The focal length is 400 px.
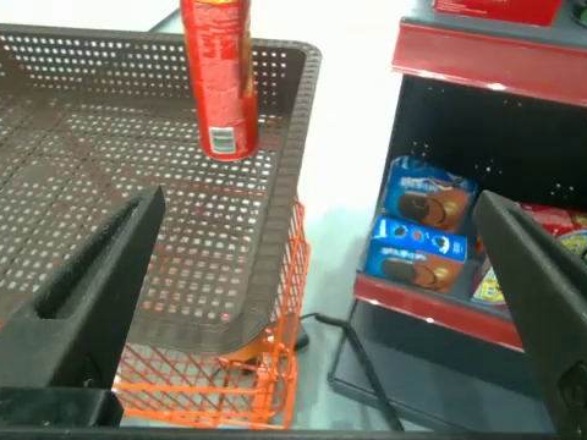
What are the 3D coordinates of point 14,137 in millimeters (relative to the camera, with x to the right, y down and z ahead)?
(-308, -91, 435)

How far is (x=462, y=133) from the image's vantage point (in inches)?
27.13

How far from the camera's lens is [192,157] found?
41.2cm

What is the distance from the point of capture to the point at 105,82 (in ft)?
1.555

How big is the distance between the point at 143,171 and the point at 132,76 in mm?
142

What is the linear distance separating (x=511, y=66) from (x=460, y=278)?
1.175 ft

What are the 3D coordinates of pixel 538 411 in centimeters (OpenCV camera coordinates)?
(50.1, 39.1, 81.8)

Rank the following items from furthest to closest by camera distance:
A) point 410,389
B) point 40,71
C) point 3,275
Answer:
point 410,389 > point 40,71 > point 3,275

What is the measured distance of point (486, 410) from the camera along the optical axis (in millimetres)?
819

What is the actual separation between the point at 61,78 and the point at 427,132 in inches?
22.02

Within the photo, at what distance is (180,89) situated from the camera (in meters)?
0.466

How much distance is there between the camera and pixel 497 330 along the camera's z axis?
584mm

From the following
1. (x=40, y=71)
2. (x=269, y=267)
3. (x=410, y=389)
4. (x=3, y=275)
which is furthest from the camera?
(x=410, y=389)

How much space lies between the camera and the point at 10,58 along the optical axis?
473 mm

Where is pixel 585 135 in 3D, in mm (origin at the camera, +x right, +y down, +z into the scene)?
(448, -131, 623)

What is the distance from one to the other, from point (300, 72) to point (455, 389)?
0.744 meters

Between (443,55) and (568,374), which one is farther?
(443,55)

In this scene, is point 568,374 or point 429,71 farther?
point 429,71

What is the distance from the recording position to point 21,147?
42.4cm

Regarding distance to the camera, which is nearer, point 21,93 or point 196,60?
point 196,60

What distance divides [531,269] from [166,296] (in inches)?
10.17

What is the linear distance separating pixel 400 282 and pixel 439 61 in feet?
1.149

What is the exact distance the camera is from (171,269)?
1.044ft
